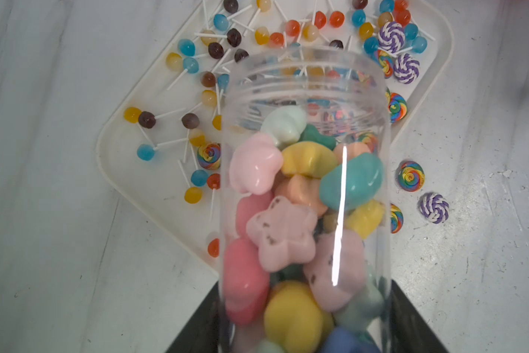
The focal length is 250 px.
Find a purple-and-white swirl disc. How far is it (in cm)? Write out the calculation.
Position in the image: (392, 37)
Edges: (378, 39), (404, 34)
Span in the image = sqrt((404 - 378)^2 + (39 - 34)^2) = 26 px
Real span ≈ 2.6 cm
Distance = focal length * real span / span in the image = 250 * 2.6 / 26 = 25.0 cm
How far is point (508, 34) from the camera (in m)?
0.253
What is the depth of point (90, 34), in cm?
24.7
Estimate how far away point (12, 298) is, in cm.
22.2
